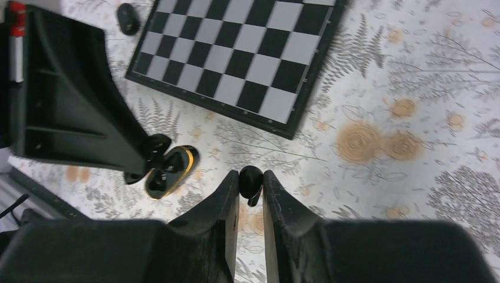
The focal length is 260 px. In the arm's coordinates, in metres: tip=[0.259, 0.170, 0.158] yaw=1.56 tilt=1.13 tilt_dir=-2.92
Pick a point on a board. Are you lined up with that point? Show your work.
Board: pixel (230, 54)
Where the gripper would land if it went straight down: (251, 175)
Offset right in the picture: about -0.094 m
Offset up in the picture: about 0.171 m
Picture right, in the arm's axes = (cos(yaw), sin(yaw)) = (cos(1.56), sin(1.56)) = (0.011, 1.000)
Picture up, in the arm's axes = (-sin(yaw), cos(yaw)) = (-1.000, 0.011)
Move = offset right * picture right + offset up * picture up = -0.094 * (0.011, 1.000) + 0.171 * (-1.000, 0.011) = (-0.172, -0.092) m
Target = tip + move = (0.259, 0.170) + (-0.172, -0.092) = (0.087, 0.078) m
Length of the move = sqrt((-0.172)^2 + (-0.092)^2) = 0.195 m
Lined up (within 0.02 m)? 0.195 >= 0.02, so no
